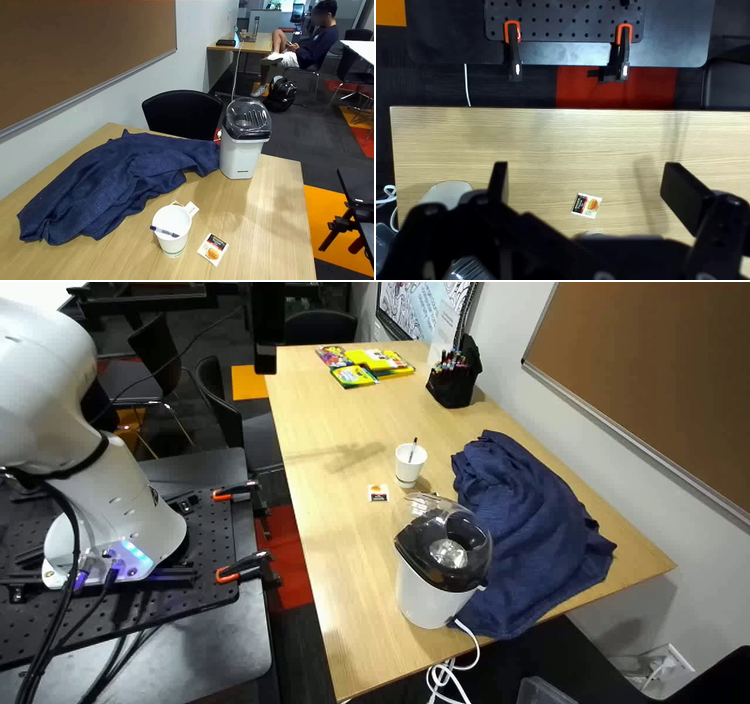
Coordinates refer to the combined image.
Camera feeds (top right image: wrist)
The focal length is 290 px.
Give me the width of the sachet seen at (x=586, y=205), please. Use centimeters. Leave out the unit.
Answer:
6.4
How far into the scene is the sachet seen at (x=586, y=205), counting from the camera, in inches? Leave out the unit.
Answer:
28.2
